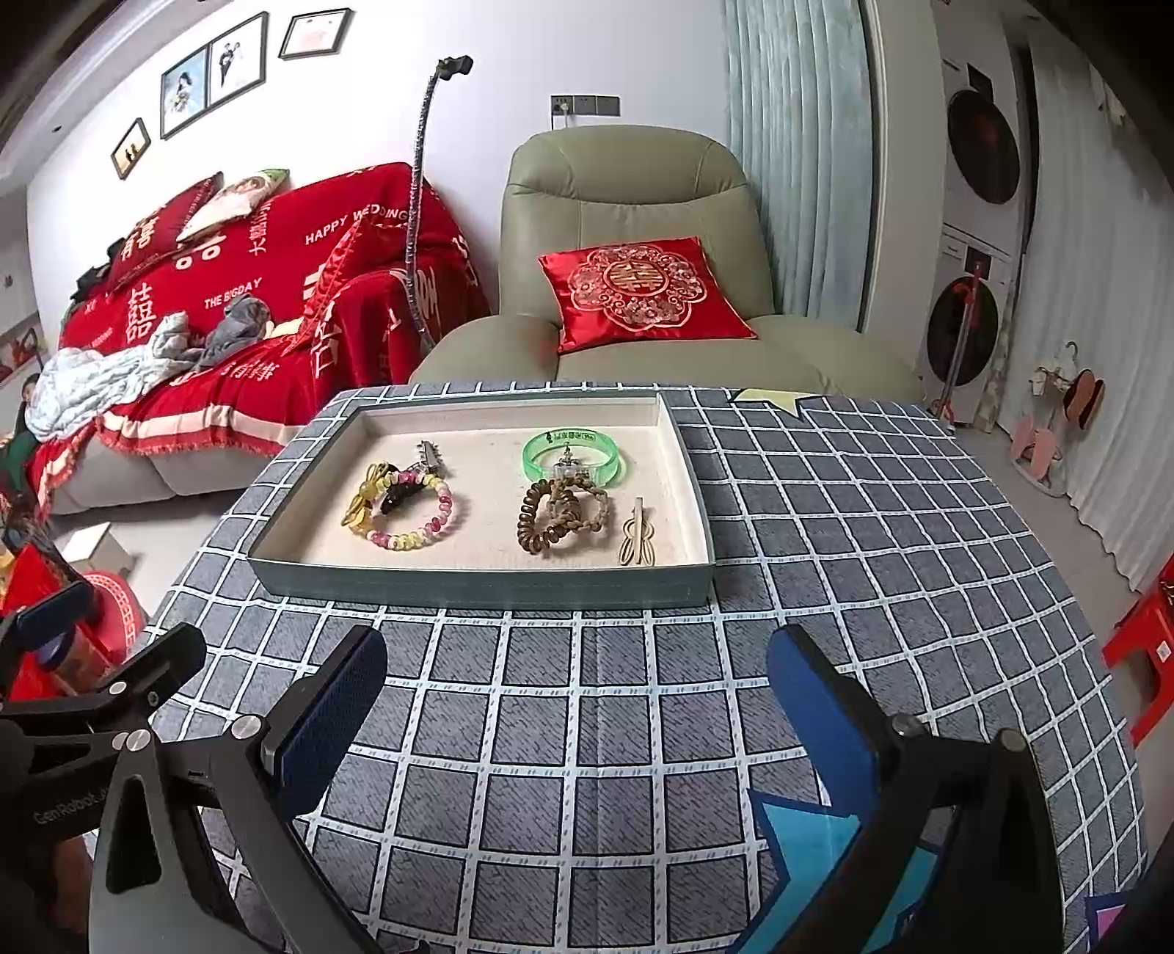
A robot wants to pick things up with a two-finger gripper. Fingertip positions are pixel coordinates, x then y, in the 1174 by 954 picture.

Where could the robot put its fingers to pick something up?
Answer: [[340, 536], [453, 495]]

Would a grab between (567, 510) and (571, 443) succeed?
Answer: No

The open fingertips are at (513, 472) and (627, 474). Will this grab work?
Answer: Yes

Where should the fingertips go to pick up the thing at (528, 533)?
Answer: [[511, 499], [627, 495]]

